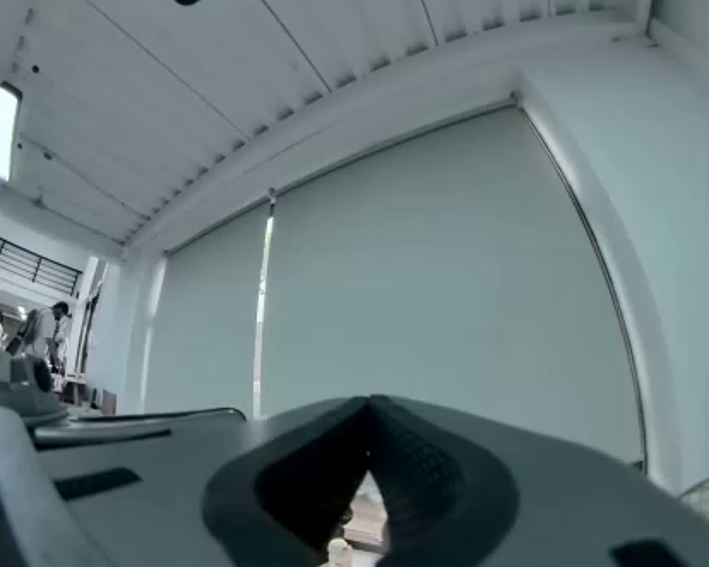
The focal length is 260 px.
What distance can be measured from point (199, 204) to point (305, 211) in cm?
109.8

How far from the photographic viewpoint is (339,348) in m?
1.20

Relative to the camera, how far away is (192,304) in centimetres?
194.7

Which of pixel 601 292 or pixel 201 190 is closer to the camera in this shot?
pixel 601 292

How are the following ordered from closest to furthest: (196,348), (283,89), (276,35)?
(276,35) → (283,89) → (196,348)

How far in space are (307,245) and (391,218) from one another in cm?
52.5

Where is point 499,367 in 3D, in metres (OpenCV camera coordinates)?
(0.525, 0.314, 0.847)

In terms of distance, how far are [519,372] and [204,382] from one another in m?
1.84

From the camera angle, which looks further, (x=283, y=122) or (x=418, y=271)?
(x=283, y=122)

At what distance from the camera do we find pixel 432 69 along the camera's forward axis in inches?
41.26

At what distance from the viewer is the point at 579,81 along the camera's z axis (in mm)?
744

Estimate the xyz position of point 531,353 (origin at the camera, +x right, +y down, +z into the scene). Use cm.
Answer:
(63.5, 26.2, 80.4)

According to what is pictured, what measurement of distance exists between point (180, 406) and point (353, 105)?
237.3 cm

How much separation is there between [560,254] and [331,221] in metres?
1.15

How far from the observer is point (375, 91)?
1189mm

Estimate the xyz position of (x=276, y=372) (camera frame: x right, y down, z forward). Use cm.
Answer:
(-41.9, 47.9, 133.8)

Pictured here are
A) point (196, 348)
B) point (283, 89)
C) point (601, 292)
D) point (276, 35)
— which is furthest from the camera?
point (196, 348)

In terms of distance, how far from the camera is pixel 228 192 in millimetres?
1849

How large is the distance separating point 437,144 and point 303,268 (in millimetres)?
1016

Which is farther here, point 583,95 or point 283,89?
point 283,89

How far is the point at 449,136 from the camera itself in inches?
48.69

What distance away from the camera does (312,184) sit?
5.358ft

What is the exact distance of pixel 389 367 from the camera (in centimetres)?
105.4
